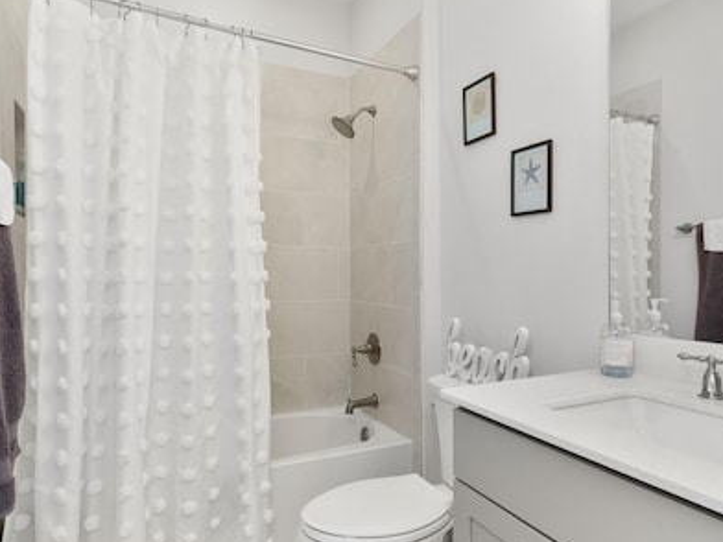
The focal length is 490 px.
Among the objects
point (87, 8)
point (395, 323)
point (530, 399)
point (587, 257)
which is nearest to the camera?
point (530, 399)

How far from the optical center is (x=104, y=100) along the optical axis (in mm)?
1611

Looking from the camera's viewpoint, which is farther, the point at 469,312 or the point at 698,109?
the point at 469,312

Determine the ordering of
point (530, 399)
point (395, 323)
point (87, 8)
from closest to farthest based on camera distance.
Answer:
point (530, 399) < point (87, 8) < point (395, 323)

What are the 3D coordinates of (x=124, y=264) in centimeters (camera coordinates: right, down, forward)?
(-74, -2, 157)

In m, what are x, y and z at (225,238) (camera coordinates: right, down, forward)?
(-0.48, -0.11, 1.76)

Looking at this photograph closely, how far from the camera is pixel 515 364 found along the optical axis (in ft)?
4.93

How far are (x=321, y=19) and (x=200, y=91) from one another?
124 centimetres

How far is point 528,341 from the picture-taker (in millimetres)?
1548

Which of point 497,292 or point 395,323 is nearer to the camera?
point 497,292

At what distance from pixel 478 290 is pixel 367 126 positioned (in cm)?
117

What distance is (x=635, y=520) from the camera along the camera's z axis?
2.24ft

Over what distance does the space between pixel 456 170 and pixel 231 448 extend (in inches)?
53.3

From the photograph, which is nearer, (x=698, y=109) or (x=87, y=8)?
(x=698, y=109)

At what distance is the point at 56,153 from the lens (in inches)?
60.2

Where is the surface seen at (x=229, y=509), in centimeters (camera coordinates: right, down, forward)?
(-47, 86, 175)

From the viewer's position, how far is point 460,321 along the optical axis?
6.12ft

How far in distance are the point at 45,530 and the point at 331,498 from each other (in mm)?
841

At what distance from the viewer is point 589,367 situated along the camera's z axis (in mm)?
1358

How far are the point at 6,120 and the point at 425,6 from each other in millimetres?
1598

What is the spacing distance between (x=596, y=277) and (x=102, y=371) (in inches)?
60.2

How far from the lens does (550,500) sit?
0.83m

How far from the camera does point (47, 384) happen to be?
4.81 ft
